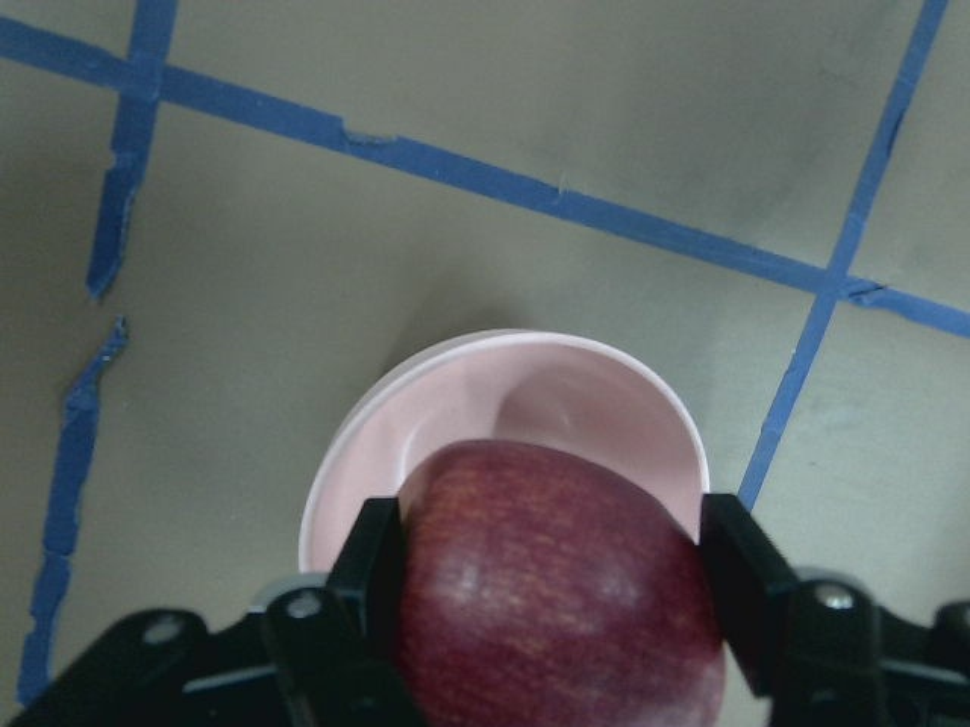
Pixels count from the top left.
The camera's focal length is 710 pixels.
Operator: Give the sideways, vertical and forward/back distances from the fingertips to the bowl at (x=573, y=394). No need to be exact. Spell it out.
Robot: Right one centimetre, up two centimetres, forward six centimetres.
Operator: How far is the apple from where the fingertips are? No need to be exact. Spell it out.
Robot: Four centimetres.
